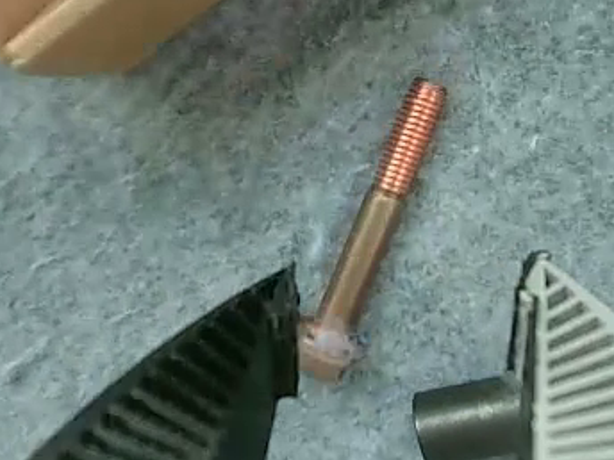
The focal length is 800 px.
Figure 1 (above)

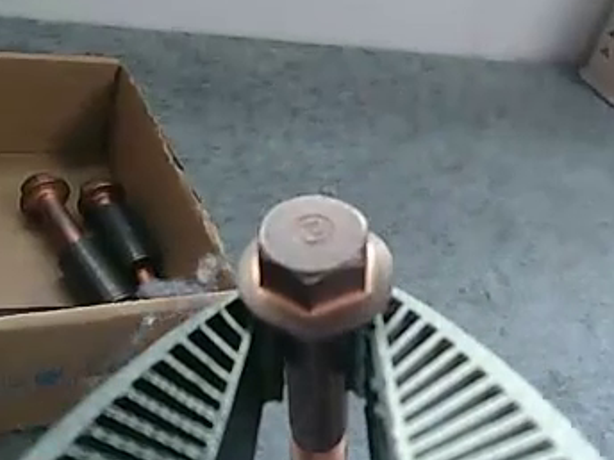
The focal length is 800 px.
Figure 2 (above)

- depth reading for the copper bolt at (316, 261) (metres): 0.108
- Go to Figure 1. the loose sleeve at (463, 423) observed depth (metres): 0.186
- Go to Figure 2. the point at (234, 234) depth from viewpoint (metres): 0.373
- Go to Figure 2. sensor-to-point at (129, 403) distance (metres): 0.101
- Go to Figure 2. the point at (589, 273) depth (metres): 0.434
